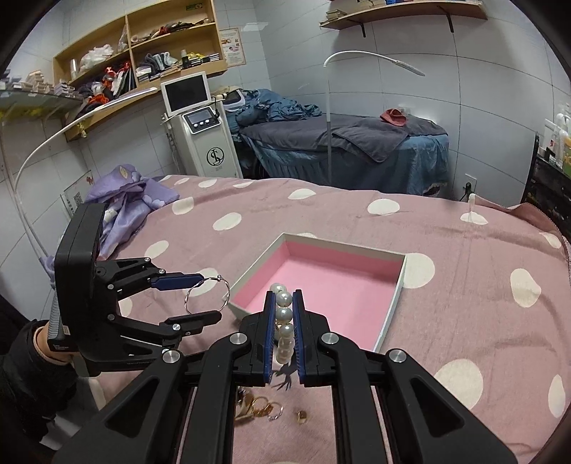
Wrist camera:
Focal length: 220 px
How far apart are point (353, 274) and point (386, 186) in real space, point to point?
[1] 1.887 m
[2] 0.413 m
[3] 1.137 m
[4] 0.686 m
4

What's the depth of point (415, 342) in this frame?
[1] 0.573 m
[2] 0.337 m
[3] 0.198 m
3

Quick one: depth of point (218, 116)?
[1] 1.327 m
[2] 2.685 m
1

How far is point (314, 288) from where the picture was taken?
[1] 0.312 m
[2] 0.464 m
1

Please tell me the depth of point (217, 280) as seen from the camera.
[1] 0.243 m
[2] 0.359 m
2

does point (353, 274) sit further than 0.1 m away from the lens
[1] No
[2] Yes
2

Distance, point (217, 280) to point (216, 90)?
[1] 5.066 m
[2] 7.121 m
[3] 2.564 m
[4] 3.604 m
3

